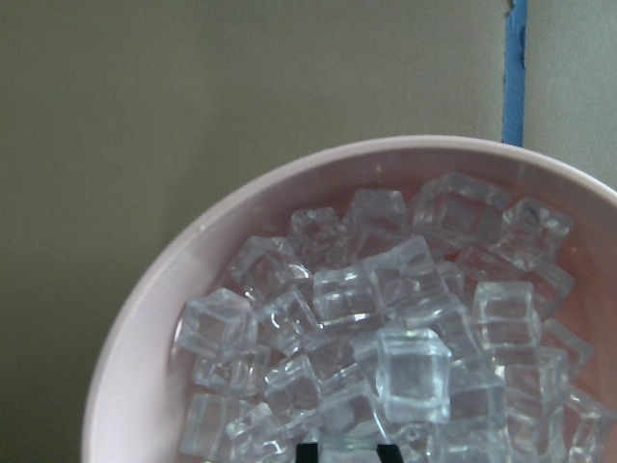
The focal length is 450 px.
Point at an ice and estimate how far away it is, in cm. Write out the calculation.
Position in the image: (413, 375)
Endpoints: (410, 421), (413, 328)
Size in the image = sqrt((413 - 410)**2 + (421 - 328)**2) = 93 px
True size ~ 3.0 cm
Depth = focal length * true size / size in the image = 450 * 3.0 / 93 = 14.5 cm
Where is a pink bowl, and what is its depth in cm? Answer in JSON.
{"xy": [146, 385], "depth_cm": 16.1}
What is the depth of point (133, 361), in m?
0.145
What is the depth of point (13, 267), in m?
0.228
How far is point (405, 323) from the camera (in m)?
0.166
